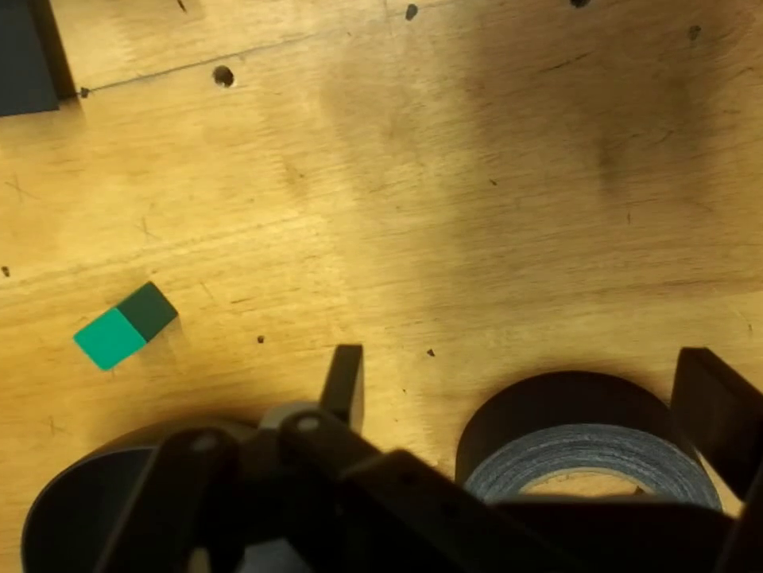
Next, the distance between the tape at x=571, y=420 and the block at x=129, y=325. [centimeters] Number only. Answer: 21.4
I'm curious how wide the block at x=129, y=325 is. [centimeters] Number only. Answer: 2.3
